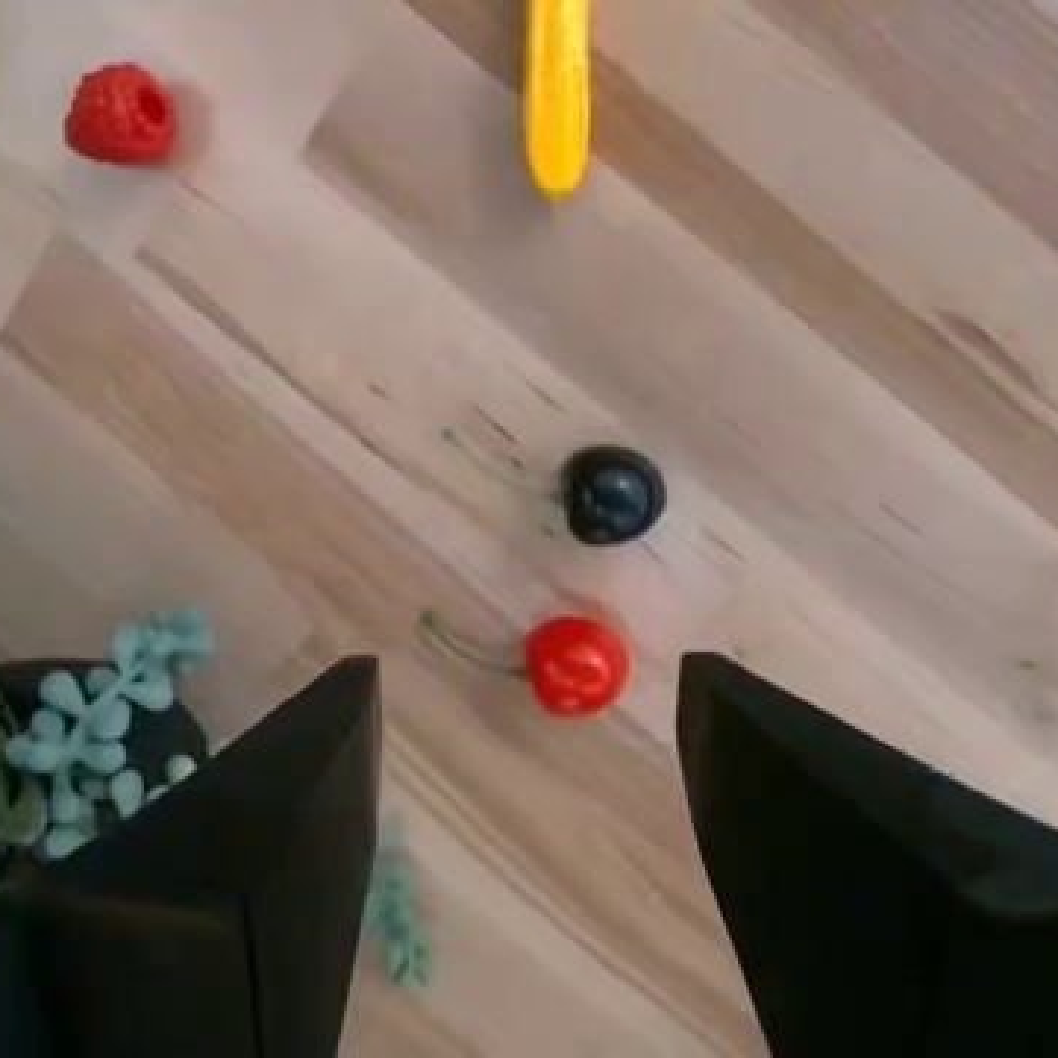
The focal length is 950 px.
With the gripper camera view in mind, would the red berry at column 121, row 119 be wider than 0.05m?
no

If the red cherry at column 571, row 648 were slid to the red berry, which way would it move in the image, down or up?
up

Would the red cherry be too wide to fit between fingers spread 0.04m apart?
no

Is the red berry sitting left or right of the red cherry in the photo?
left

